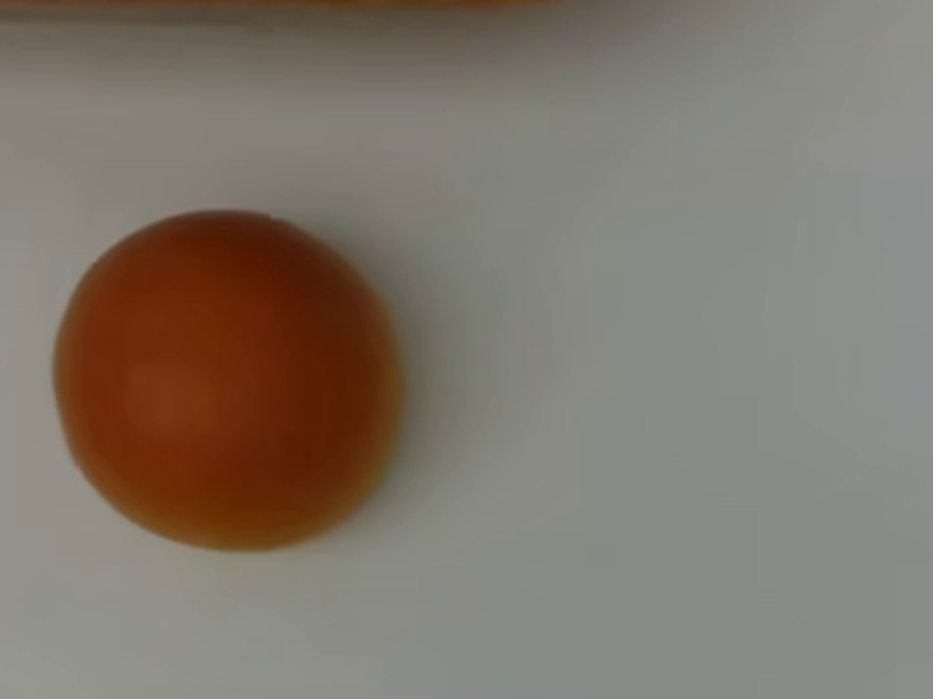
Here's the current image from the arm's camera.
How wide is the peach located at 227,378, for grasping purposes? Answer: To fit around the peach located at 227,378, the fingers should spread 66 mm.
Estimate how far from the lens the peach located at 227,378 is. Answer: The camera is separated from the peach located at 227,378 by 293 mm.
